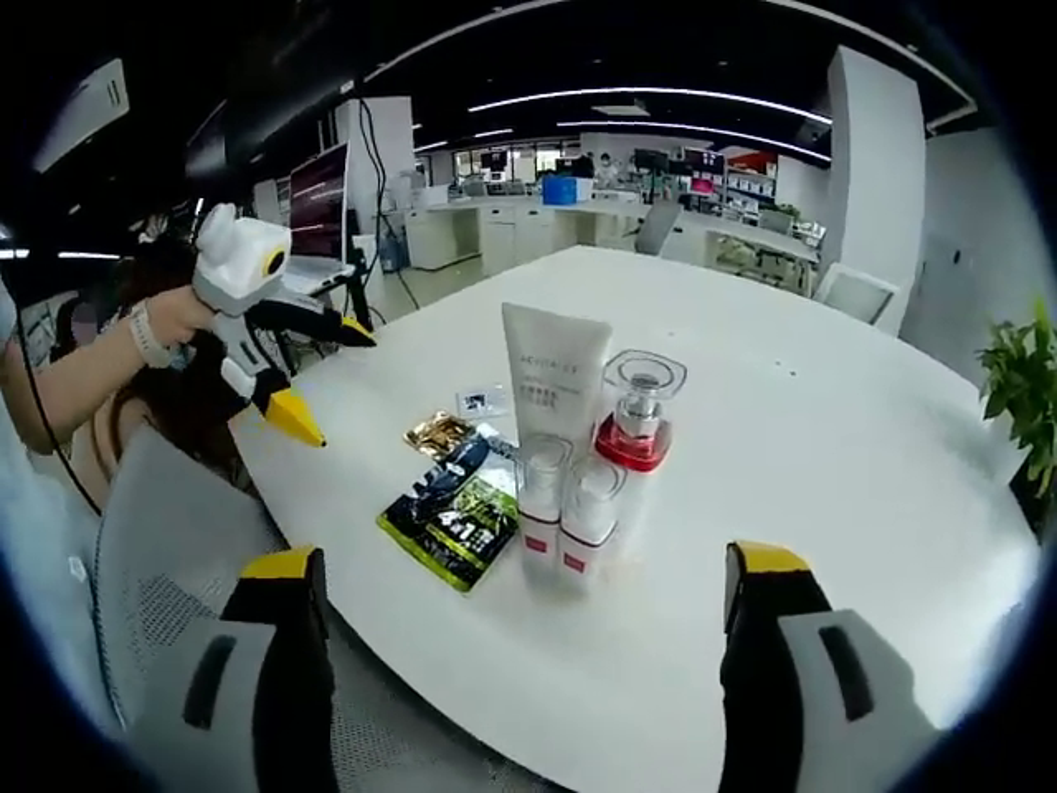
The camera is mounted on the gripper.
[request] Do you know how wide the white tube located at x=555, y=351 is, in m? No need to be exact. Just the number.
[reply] 0.05
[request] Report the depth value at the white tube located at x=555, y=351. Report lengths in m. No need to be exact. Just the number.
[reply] 0.17
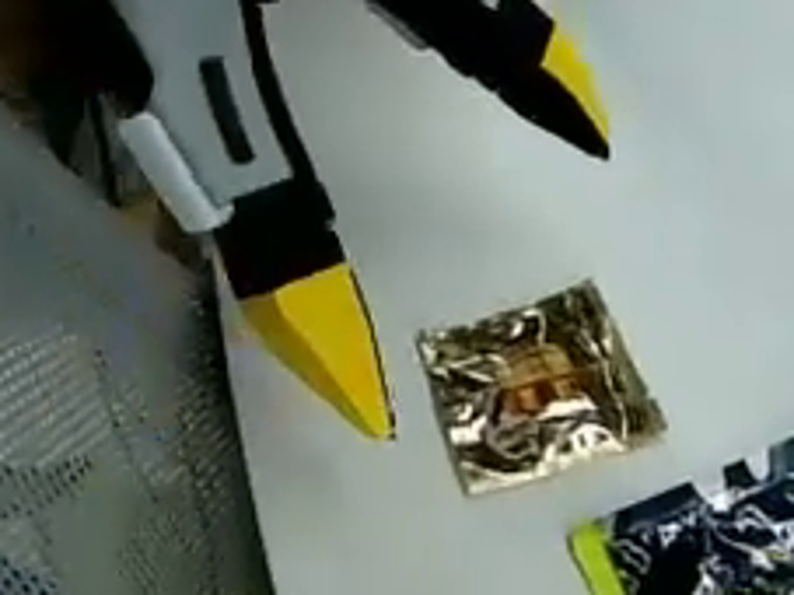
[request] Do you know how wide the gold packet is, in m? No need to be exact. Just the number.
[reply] 0.06
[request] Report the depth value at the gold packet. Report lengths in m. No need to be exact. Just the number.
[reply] 0.23
